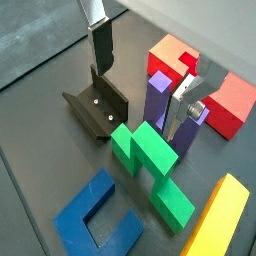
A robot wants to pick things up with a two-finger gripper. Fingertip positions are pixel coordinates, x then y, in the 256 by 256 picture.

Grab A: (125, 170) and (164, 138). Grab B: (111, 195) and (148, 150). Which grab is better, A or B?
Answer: A

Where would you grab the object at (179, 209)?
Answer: [[132, 180], [164, 137]]

